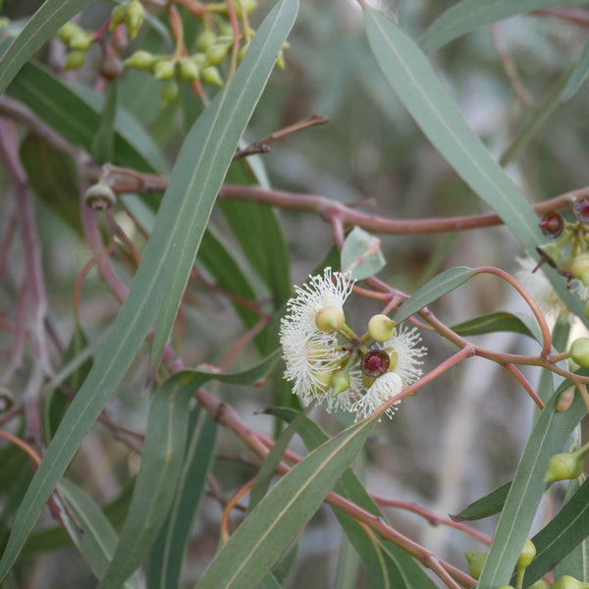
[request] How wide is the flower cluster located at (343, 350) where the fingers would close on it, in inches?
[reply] about 1.2 inches
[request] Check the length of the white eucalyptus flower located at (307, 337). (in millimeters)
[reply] about 29 millimeters
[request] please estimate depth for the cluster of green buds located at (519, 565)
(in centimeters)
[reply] about 21.6 centimeters
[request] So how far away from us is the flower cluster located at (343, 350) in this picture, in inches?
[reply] about 9.4 inches
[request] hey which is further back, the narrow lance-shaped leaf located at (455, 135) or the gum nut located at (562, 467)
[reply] the narrow lance-shaped leaf
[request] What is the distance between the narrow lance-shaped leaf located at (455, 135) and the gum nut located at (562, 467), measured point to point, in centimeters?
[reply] about 9.8 centimeters
